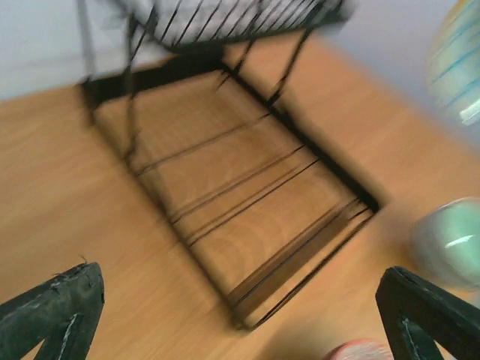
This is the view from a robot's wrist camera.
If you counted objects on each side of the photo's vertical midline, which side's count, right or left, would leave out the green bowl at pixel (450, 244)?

Left.

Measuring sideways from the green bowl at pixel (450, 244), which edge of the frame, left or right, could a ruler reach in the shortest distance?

Right.

